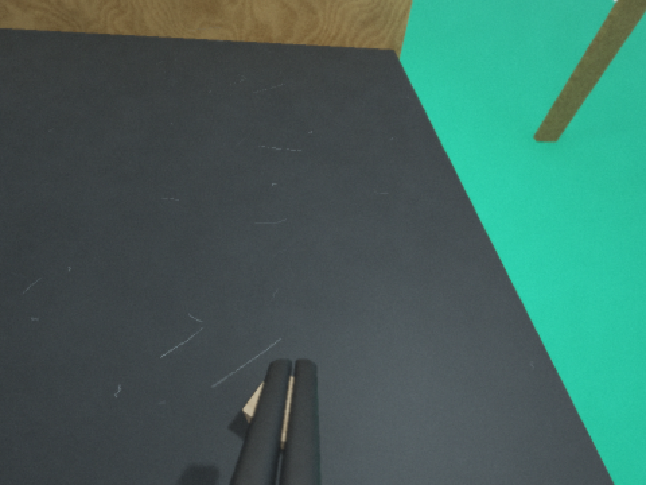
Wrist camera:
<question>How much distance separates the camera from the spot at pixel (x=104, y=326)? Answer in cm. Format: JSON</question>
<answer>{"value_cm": 20.5}</answer>
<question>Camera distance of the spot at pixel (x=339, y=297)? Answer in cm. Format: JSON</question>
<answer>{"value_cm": 22.9}</answer>
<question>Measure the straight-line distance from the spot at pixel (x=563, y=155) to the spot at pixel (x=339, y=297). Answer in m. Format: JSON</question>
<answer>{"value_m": 1.991}</answer>
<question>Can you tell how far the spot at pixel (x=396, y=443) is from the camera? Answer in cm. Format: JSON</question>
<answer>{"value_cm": 17.4}</answer>
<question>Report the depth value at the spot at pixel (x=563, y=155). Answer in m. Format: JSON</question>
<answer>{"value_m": 1.713}</answer>
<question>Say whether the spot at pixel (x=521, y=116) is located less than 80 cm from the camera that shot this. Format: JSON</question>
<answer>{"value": false}</answer>
